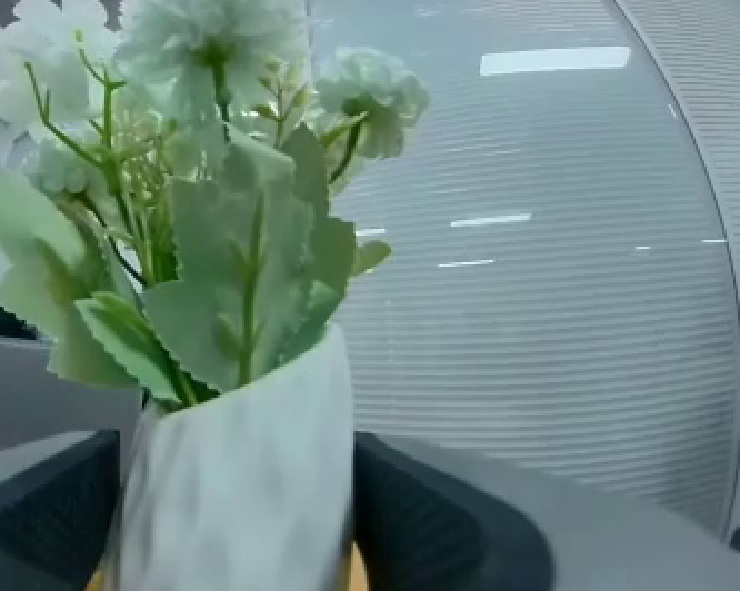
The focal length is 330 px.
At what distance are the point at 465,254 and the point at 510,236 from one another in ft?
0.36

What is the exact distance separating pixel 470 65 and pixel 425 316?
0.70m

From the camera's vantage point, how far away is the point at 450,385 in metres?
0.77

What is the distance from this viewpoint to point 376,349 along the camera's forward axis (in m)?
0.80

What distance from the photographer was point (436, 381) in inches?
30.55

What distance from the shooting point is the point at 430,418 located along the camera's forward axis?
0.77m

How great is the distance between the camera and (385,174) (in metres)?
0.86

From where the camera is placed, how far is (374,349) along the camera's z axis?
803mm

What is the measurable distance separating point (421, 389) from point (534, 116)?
72.4 cm

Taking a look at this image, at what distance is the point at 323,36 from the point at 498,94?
0.59 metres

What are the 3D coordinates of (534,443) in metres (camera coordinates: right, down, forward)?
(0.369, 0.311, 0.729)

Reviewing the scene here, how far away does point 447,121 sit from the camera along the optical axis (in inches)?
33.75

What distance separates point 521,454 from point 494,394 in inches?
5.66

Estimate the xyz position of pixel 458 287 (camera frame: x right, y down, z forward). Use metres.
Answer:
(0.201, -0.017, 0.799)

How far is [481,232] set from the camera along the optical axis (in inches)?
31.83

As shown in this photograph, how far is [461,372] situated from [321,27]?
1.14 metres

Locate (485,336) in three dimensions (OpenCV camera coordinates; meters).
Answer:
(0.255, 0.089, 0.776)

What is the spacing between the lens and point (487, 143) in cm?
83.4
